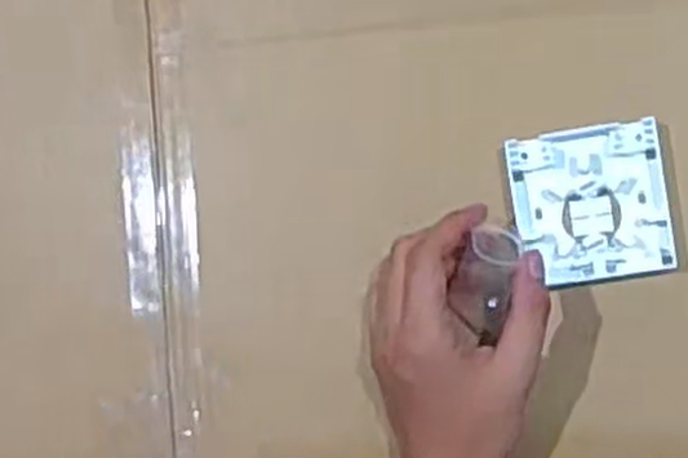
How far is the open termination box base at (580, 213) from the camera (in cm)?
54.1
